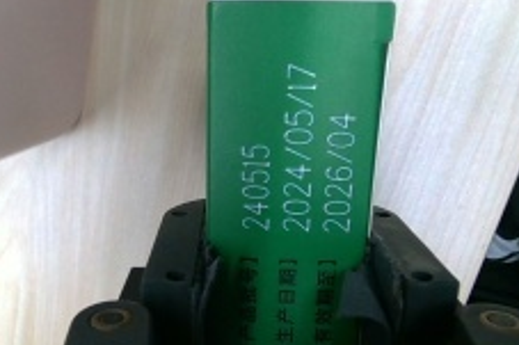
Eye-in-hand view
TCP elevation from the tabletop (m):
0.13
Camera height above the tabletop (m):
0.23
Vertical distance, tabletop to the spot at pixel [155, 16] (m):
0.00
